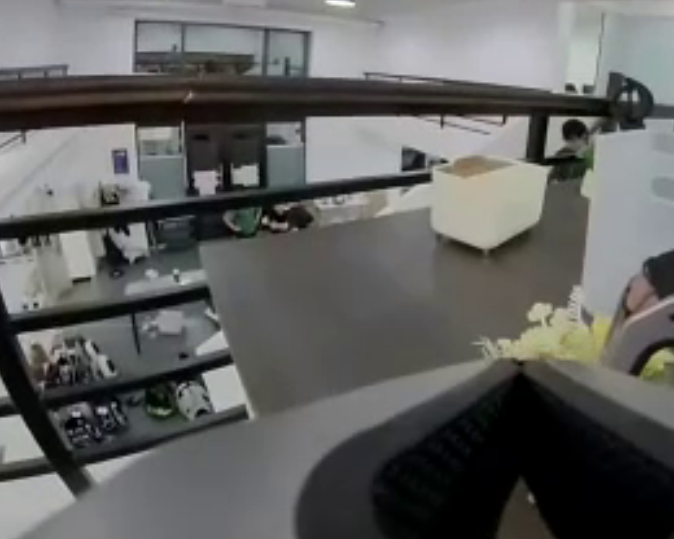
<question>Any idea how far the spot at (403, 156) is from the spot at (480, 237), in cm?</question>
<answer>691.3 centimetres</answer>
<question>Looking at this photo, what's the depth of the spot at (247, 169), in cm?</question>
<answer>821.4 centimetres</answer>
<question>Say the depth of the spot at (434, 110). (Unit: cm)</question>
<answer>85.0 centimetres</answer>
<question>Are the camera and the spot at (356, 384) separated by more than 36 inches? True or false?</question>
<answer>false</answer>
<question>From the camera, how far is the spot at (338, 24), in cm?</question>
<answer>597.7 centimetres</answer>
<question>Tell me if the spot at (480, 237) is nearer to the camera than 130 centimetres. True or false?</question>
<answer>true</answer>
